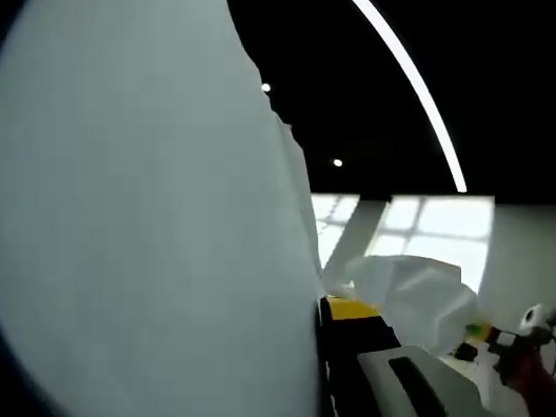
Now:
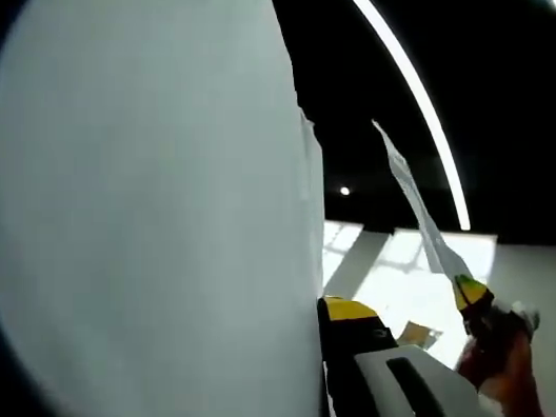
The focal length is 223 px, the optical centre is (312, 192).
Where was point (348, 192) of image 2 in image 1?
[341, 163]
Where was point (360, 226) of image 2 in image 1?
[357, 197]
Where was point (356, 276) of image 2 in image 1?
[358, 247]
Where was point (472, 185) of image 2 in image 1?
[465, 150]
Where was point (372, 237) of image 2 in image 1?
[370, 206]
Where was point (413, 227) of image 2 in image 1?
[410, 193]
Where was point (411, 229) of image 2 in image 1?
[408, 195]
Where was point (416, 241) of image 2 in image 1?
[414, 207]
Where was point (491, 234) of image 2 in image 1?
[488, 195]
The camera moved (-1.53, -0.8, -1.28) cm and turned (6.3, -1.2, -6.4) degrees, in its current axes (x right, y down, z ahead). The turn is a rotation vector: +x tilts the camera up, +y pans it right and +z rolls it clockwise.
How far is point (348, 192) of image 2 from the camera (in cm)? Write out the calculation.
Same point in image 1: (341, 163)
Lens distortion: small
With the camera's turn undone = (341, 163) rotated by (-6.3, 1.2, 6.4) degrees = (347, 191)
Parallax in x = 347 − 348 = -1 px, too small to triangulate
Estimated depth ≈ 344.3 cm
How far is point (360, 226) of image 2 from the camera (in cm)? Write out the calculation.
Same point in image 1: (357, 197)
Lens distortion: small
With the camera's turn undone = (357, 197) rotated by (-6.3, 1.2, 6.4) degrees = (360, 227)
Parallax in y = 227 − 226 = 1 px, too small to triangulate
Estimated depth ≈ 402.9 cm
